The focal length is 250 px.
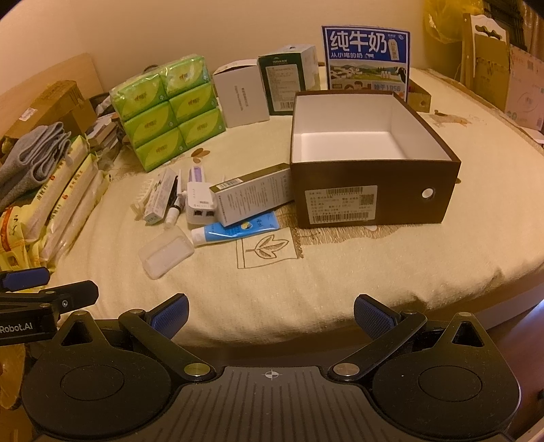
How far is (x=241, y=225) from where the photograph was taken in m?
0.412

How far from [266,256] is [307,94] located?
41.1 cm

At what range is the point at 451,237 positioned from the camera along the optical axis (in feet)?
1.089

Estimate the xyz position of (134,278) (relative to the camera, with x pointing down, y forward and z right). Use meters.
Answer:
(0.072, 0.381, -0.228)

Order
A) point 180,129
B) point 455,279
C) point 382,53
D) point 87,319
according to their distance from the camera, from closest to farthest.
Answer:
point 87,319
point 455,279
point 382,53
point 180,129

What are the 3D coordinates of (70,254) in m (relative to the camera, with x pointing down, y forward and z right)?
(0.044, 0.466, -0.476)

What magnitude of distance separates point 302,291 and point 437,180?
0.245 m

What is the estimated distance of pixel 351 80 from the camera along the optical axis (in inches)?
21.52

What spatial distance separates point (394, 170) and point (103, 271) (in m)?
0.510

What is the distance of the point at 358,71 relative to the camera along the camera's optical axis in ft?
1.719

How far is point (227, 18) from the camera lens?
0.946 meters

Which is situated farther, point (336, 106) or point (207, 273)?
point (336, 106)

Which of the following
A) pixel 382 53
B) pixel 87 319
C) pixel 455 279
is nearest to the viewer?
pixel 87 319

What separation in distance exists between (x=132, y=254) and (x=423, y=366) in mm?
472

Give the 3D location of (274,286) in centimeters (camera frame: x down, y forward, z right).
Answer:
(6.7, 33.5, 0.5)

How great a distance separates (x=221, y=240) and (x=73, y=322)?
333 millimetres

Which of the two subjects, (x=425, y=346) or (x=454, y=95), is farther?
(x=454, y=95)

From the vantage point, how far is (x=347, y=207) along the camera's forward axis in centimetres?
35.1

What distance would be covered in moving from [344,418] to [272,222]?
37.6cm

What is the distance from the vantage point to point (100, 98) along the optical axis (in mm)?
1040

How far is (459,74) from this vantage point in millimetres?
972

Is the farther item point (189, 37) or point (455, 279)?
point (189, 37)

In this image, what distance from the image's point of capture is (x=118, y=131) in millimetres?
735
